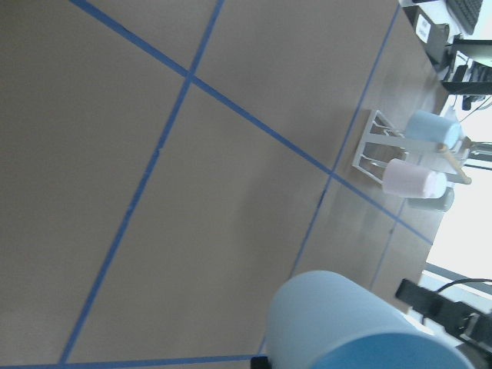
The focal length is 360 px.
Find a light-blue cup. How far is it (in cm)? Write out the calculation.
Pixel: (426, 126)
Edges: (407, 122), (460, 135)
Apparent span = sqrt((460 - 407)^2 + (135 - 122)^2) = 55 px
Real span ≈ 10.6 cm
Distance from the camera = focal length * real span / apparent span = 360 * 10.6 / 55 = 69.4 cm
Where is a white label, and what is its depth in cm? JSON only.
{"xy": [423, 30], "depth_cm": 94.7}
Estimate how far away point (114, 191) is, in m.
0.429
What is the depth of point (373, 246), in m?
0.958
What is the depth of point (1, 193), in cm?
35.0
